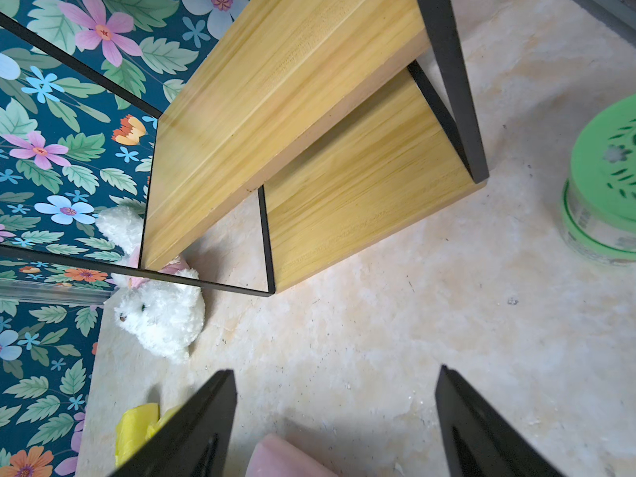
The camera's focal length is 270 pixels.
How far the fingers are from the green-lidded jar at pixel (x=632, y=196)? [inches] A rough figure will do. Spell it out.
six inches
